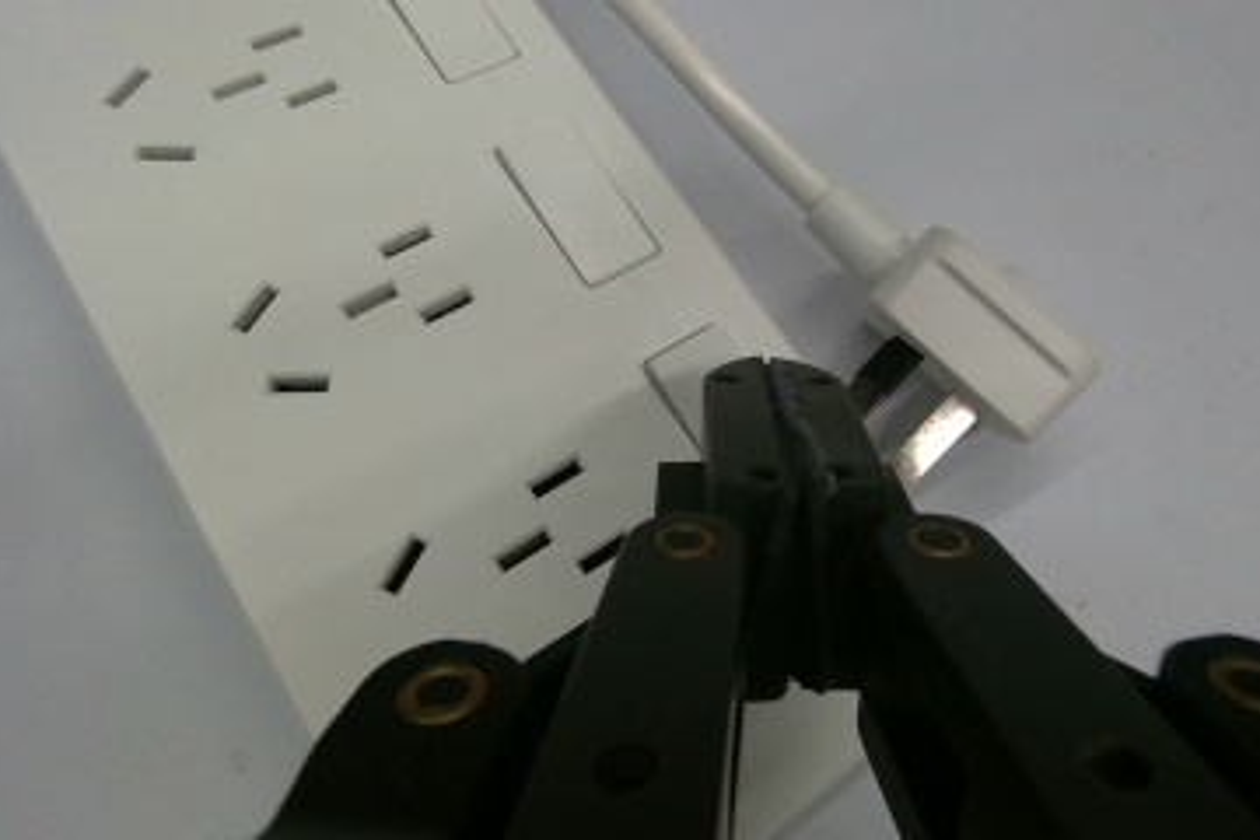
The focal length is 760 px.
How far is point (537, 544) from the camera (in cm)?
10.5
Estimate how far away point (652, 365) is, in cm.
11.4
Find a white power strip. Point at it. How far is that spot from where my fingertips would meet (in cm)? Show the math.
Where the fingertips would meet: pixel (778, 470), depth ≈ 11.4 cm
White power strip: pixel (390, 257), depth ≈ 11.5 cm
Ahead = object depth − fingertip depth = 11.5 − 11.4 = 0.1 cm
Right of the fingertips ≈ -5.9 cm
Down from the fingertips ≈ -3.2 cm
Total distance = √(ahead² + right² + down²) = √(0.1² + (-5.9)² + (-3.2)²) = 6.7 cm
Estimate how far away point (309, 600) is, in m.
0.098
